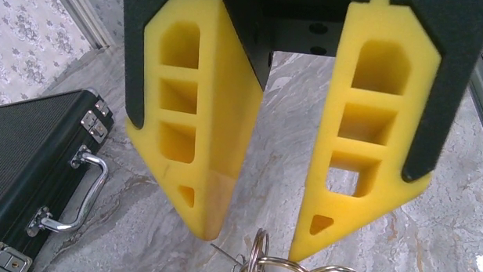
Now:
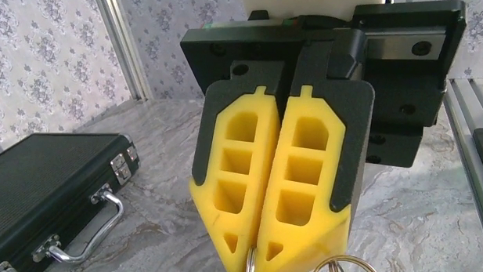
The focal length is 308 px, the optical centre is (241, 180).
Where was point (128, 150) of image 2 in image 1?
[97, 105]
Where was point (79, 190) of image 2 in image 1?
[56, 157]
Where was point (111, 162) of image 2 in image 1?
[82, 121]
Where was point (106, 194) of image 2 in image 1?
[85, 156]
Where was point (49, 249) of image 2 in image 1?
[42, 222]
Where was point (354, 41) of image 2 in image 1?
moved
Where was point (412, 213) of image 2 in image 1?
hidden
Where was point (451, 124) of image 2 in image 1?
hidden
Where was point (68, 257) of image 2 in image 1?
[63, 226]
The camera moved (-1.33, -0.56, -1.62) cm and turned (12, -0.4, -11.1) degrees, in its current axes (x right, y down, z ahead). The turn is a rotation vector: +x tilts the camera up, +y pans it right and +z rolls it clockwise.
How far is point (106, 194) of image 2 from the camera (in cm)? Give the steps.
In image 1: (85, 156)
Lens distortion: small
Corrected for the turn = (85, 156) rotated by (-12, 0.4, 11.1) degrees = (90, 191)
Shift in x = 90 − 106 = -16 px
Pixels from centre = 90 − 241 = -151 px
Depth = (focal length × move right − pixels from centre × move ahead) ÷ shift = (308 × (-1.33) − (-151) × (-1.62)) ÷ (-16) = (-409.64 − 244.62) ÷ (-16) = -654.26 ÷ (-16) = 40.9 cm
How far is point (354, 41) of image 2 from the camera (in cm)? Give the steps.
In image 1: it moved, so can't triangulate
Depth ≈ 10.0 cm
